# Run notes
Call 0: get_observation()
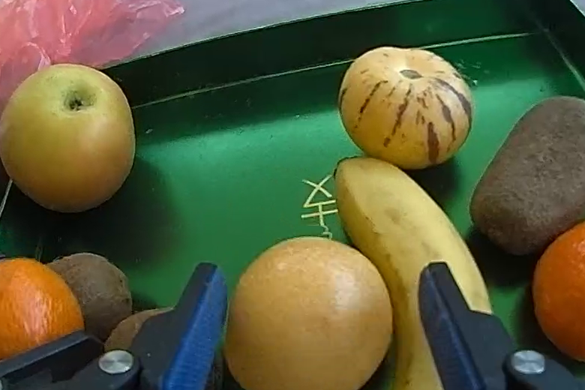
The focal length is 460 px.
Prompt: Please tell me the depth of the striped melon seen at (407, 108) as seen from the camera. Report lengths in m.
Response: Around 0.162 metres

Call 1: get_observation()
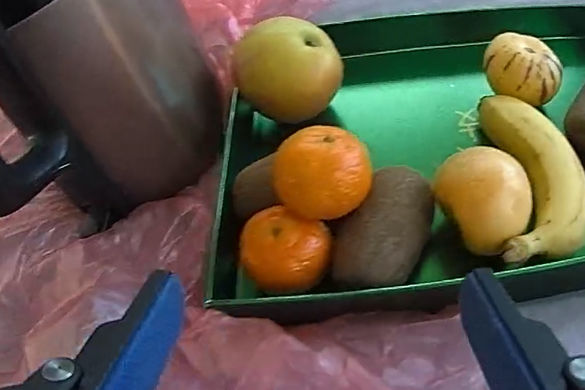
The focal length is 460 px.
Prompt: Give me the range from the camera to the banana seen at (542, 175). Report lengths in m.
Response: Around 0.214 metres

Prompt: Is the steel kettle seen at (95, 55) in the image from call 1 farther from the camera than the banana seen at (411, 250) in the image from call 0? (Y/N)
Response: Y

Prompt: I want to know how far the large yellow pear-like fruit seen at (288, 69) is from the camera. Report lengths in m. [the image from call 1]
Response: Around 0.267 metres

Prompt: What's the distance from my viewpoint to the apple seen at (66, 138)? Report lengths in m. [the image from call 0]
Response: Around 0.168 metres

